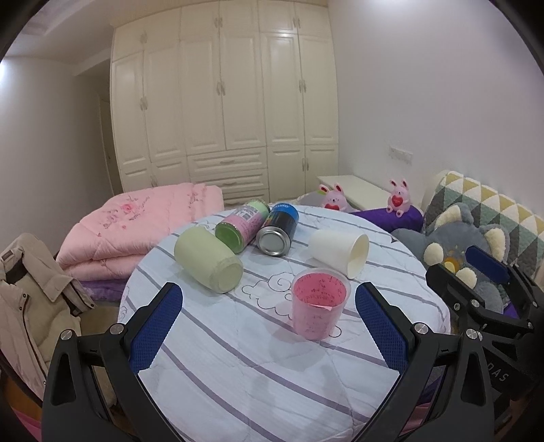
Depth of pixel (251, 64) from the viewer?
Answer: Around 1.58 m.
Depth of pixel (342, 365) from the viewer?
Answer: Around 0.18 m.
Depth of pixel (119, 140) from the viewer?
Answer: Around 1.64 m.
Depth of pixel (234, 84) from the viewer?
Answer: Around 1.66 m.
Depth of pixel (303, 104) from the viewer?
Answer: Around 1.85 m.
